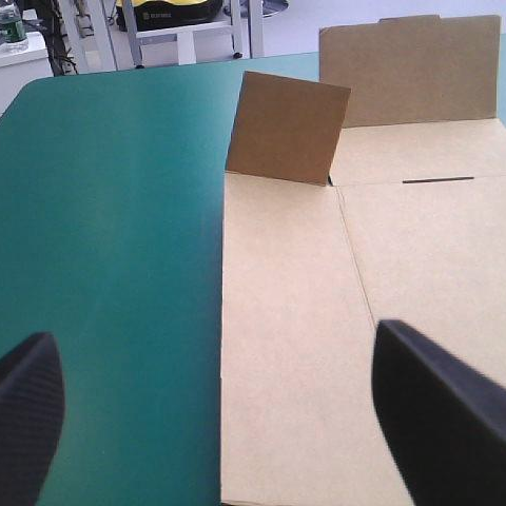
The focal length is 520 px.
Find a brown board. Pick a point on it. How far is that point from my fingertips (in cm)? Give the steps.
Where the fingertips would meet: pixel (216, 363), depth ≈ 12.0 cm
Brown board: pixel (416, 69), depth ≈ 50.7 cm
Forward = object depth - fingertip depth = 50.7 - 12.0 = 38.7 cm
Right of the fingertips ≈ 19.8 cm
Down from the fingertips ≈ -18.4 cm
Straight-line distance = √(forward² + right² + down²) = √(38.7² + 19.8² + (-18.4)²) = 47.2 cm
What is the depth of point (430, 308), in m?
0.345
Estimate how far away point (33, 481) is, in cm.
10.2
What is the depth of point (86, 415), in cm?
30.8
